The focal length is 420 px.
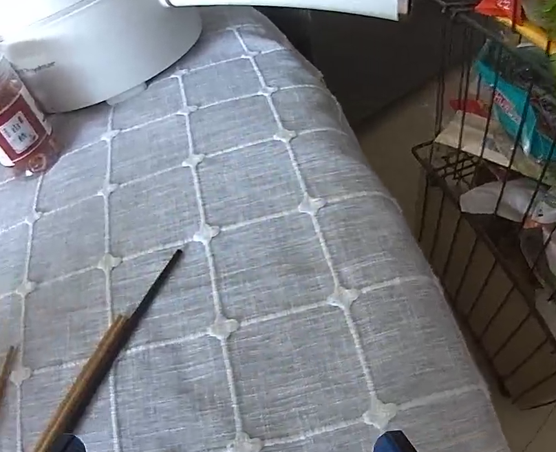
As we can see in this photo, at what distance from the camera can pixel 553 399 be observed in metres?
0.35

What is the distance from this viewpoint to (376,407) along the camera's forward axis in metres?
0.19

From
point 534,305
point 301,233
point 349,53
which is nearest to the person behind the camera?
point 301,233

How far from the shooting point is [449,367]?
0.664 feet

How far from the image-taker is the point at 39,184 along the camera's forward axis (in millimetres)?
340

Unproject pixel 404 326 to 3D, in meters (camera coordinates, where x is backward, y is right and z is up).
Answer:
(-0.218, 0.070, -0.052)

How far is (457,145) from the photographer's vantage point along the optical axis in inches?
14.33

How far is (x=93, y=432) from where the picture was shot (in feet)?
0.67

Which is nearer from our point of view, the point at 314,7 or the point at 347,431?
the point at 347,431

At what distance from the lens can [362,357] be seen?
0.693ft

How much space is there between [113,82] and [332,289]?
11.22 inches

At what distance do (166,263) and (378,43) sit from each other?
53.9 centimetres

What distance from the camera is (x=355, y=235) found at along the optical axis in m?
0.26

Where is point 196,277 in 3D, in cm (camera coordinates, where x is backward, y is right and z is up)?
(-25.8, -5.0, -3.2)

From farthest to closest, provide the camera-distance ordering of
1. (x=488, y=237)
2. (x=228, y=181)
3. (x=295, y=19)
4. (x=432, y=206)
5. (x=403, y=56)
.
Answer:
1. (x=403, y=56)
2. (x=295, y=19)
3. (x=432, y=206)
4. (x=488, y=237)
5. (x=228, y=181)

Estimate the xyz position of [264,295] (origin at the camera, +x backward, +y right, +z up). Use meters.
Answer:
(-0.244, -0.008, -0.040)

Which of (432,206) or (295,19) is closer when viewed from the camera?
(432,206)

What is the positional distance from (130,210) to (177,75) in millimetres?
173

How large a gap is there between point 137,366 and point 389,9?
0.30 metres

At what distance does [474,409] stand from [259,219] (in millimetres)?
173

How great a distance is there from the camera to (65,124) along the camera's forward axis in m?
0.38

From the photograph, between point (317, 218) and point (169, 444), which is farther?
point (317, 218)

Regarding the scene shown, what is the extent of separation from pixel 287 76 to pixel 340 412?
290 millimetres
